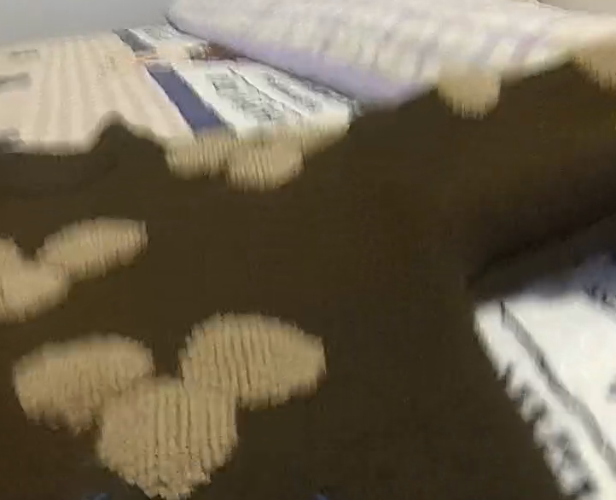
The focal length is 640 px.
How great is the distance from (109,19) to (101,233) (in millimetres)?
1508

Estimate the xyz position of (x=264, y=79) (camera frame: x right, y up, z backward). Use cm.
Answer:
(-4.5, 19.2, -69.7)

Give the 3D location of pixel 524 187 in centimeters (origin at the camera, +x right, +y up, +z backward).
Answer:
(9.1, 2.8, -25.7)

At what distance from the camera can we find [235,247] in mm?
268

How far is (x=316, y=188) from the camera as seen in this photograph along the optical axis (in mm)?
306

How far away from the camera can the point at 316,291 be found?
0.235m

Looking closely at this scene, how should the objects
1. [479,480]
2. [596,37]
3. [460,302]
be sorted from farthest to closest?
[596,37], [460,302], [479,480]

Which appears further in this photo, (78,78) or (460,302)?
(78,78)

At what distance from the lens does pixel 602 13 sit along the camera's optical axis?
159.2cm

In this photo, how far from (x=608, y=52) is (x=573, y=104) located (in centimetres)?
4.7

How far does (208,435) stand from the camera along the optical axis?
172 millimetres

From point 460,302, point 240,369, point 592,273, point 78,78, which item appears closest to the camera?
point 240,369

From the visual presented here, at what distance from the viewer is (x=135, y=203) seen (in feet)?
1.027

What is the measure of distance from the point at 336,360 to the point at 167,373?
0.054m

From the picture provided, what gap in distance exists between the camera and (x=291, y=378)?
0.638 ft

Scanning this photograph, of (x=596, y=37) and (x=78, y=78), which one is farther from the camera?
(x=78, y=78)

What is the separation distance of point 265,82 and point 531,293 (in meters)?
0.486

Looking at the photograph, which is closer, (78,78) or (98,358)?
(98,358)

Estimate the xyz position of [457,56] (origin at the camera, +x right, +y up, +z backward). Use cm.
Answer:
(12.3, 15.7, -48.9)

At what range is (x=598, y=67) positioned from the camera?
1.002ft

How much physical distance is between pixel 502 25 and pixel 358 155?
0.247 meters

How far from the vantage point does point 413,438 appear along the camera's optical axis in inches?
6.79

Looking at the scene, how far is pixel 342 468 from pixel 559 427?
79 mm
